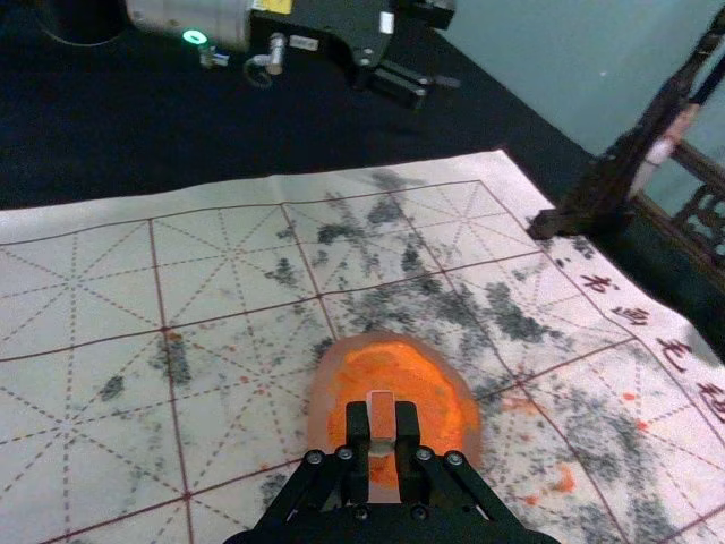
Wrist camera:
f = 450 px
Question: How much distance separates the camera from the small block?
Answer: 15 cm

